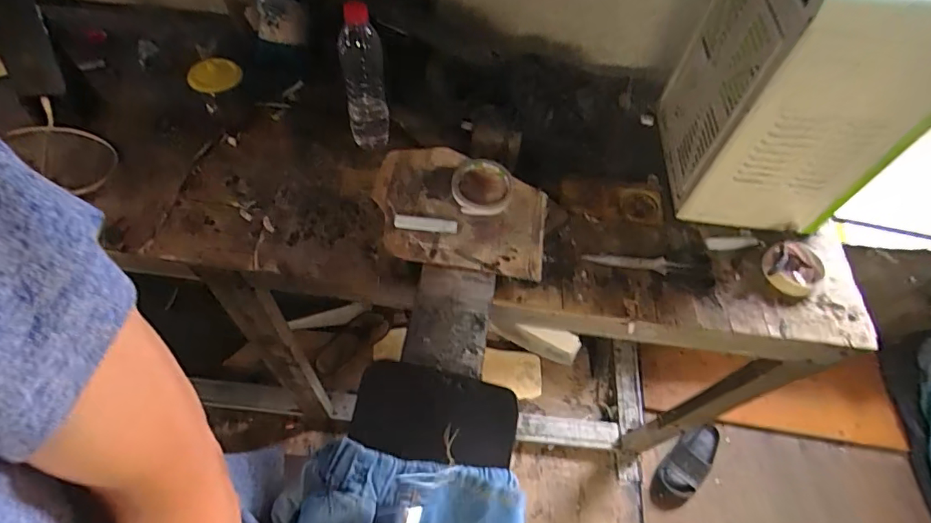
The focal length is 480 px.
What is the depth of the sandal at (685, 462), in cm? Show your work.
Edges: (715, 426), (656, 506)
Real size ≈ 27.3 cm
Size in the image = √((715 − 656)² + (506 − 426)²) = 99 px
Distance = focal length × real size / size in the image = 480 × 27.3 / 99 = 132.4 cm
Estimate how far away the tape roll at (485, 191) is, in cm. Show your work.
Edges: (451, 187), (511, 187)
Real size ≈ 8.4 cm
Size in the image = 511 − 451 = 60 px
Distance = focal length × real size / size in the image = 480 × 8.4 / 60 = 67.2 cm
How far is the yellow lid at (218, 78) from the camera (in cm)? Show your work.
Edges: (187, 83), (240, 67)
Real size ≈ 8.1 cm
Size in the image = √((240 − 187)² + (83 − 67)²) = 55 px
Distance = focal length × real size / size in the image = 480 × 8.1 / 55 = 70.7 cm
